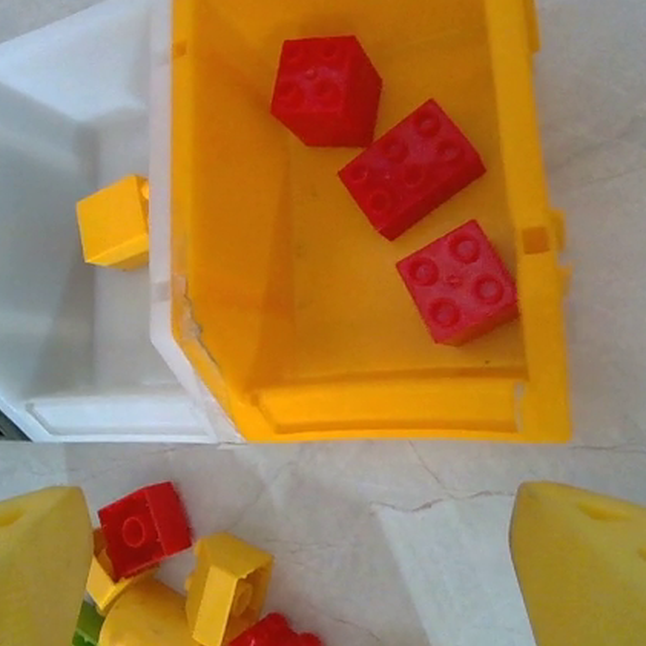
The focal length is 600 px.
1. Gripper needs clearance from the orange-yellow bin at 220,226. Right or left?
right
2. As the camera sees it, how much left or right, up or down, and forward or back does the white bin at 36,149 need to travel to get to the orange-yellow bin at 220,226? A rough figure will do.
right: 103 millimetres; down: 47 millimetres; back: 78 millimetres
